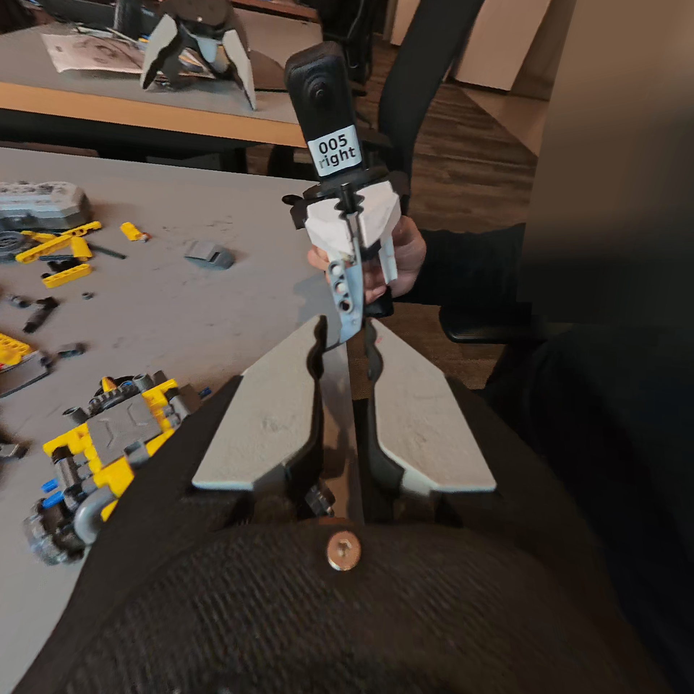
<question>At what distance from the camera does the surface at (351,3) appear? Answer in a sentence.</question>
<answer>In camera coordinates, the surface at (351,3) has a depth of 199.3 cm.</answer>
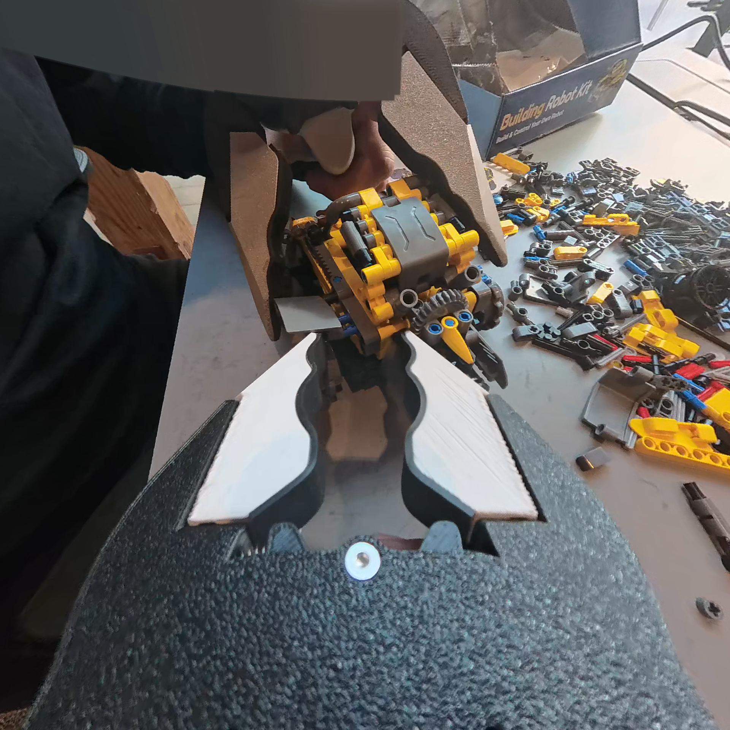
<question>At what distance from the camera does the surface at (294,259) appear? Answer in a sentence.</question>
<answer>In camera coordinates, the surface at (294,259) has a depth of 19.7 cm.</answer>
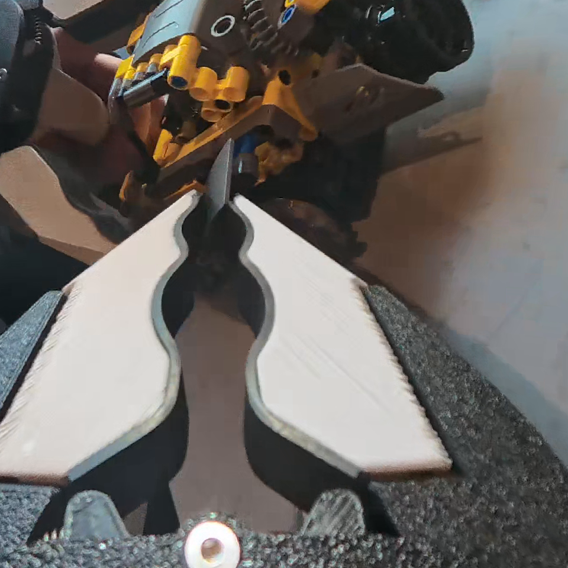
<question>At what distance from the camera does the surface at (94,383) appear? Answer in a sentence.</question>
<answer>In camera coordinates, the surface at (94,383) has a depth of 7.4 cm.</answer>
